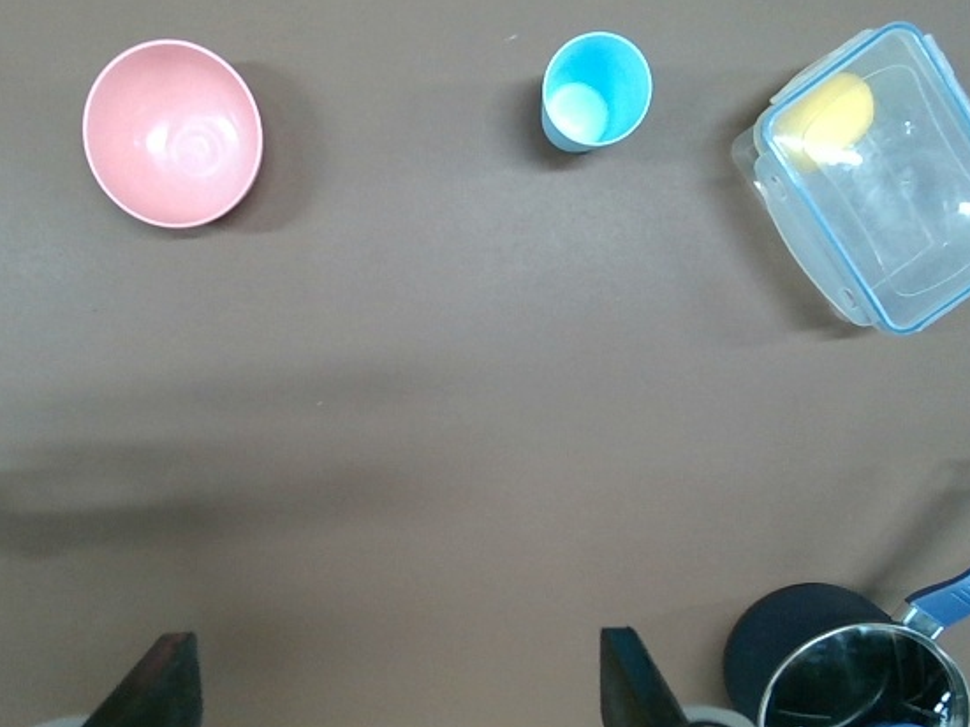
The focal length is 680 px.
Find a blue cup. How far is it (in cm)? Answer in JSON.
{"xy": [597, 78], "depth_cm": 53.3}
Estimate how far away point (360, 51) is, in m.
0.543
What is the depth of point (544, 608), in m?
0.618
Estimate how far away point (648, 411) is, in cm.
59.0
